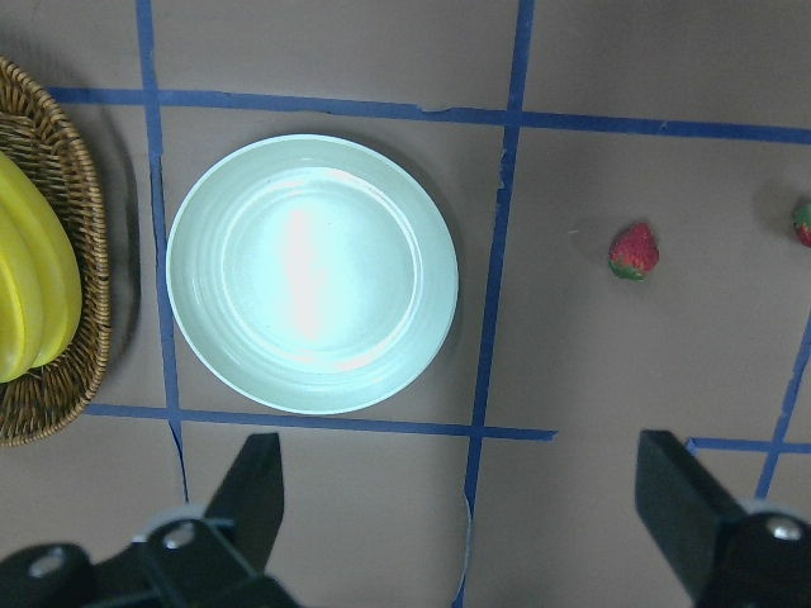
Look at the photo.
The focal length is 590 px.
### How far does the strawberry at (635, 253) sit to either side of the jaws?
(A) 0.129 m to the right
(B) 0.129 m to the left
(A) 0.129 m to the right

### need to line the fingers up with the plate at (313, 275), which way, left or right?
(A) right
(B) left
(B) left

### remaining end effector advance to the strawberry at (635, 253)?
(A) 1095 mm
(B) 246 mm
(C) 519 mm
(B) 246 mm

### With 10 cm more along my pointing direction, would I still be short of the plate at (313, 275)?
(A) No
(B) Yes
(B) Yes

